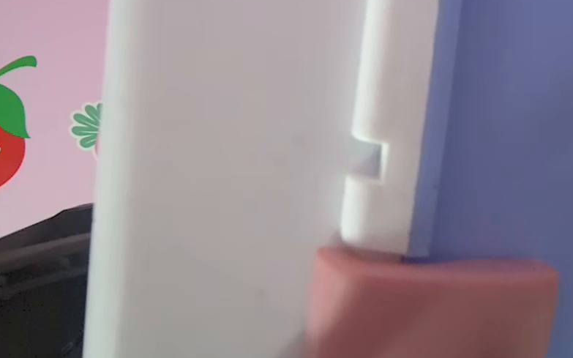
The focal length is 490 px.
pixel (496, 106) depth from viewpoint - 90mm
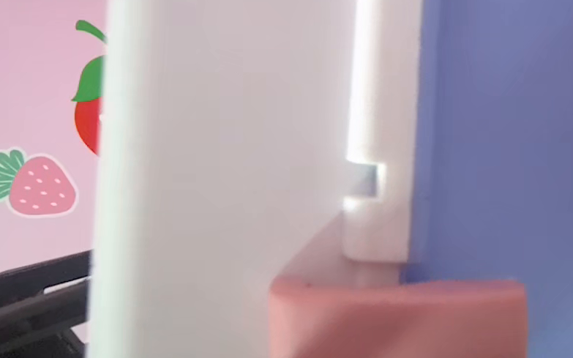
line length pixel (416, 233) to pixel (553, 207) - 48mm
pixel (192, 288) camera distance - 104mm
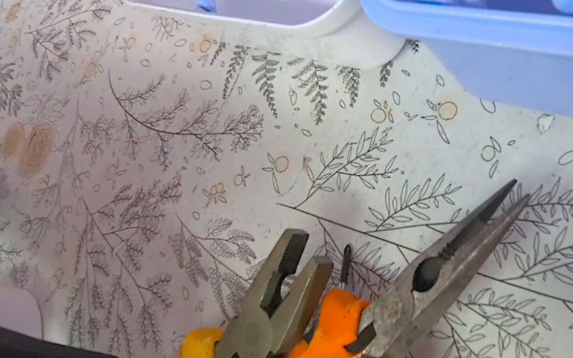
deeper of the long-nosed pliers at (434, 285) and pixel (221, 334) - pixel (221, 334)
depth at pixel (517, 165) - 173mm
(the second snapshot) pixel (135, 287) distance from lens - 106mm
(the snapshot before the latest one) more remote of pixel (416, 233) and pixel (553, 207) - pixel (553, 207)
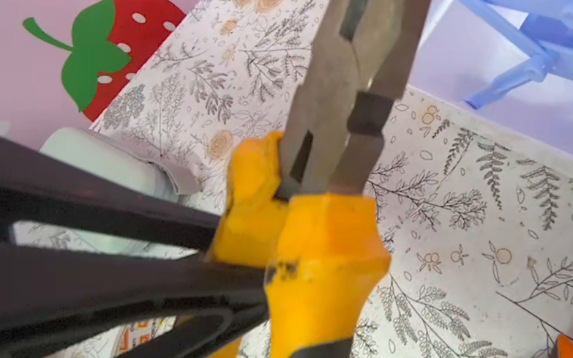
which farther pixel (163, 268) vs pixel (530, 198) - pixel (530, 198)
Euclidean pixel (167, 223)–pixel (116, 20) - 555mm
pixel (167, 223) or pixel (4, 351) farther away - pixel (167, 223)
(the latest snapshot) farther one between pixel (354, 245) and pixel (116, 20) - pixel (116, 20)
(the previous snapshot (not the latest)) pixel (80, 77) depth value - 399mm
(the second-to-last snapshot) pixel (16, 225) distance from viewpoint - 390mm
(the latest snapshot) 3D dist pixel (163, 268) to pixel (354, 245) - 50mm
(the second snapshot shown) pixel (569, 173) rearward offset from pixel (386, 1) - 24mm
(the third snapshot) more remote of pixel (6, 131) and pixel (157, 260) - pixel (6, 131)
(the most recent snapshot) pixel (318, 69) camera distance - 101mm
